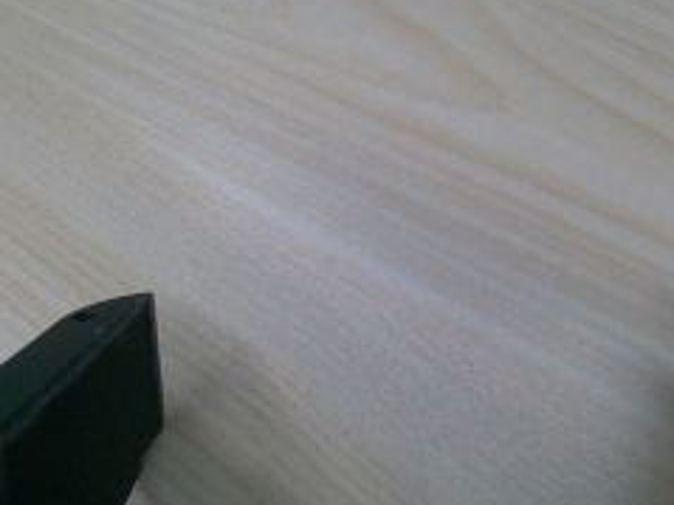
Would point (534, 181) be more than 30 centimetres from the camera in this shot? no
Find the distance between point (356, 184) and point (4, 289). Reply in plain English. Somewhere around 6.9 centimetres.
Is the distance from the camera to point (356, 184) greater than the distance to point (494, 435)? yes
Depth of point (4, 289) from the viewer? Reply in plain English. That's 11.6 centimetres.
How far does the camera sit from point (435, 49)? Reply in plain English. Estimated at 14.1 centimetres.
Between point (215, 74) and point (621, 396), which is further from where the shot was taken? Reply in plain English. Point (215, 74) is more distant.
